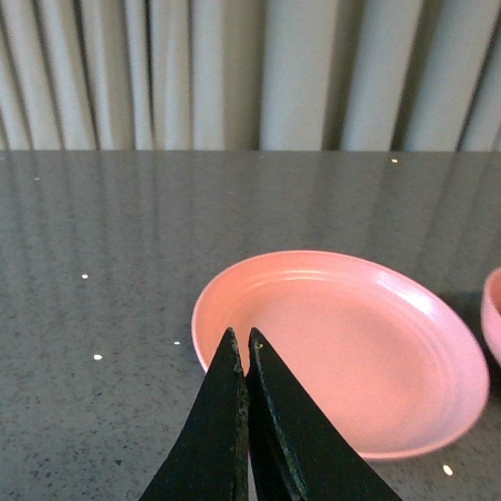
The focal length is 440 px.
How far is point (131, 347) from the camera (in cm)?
33.4
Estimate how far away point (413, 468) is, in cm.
25.1
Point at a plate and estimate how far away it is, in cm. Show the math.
Location: (388, 362)
Opposite edges: (219, 274), (477, 418)
Apparent size = √((477 - 219)² + (418 - 274)²) = 295 px
Physical size ≈ 19.5 cm
Distance from the camera = focal length · physical size / apparent size = 440 · 19.5 / 295 = 29.1 cm
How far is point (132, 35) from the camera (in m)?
0.59
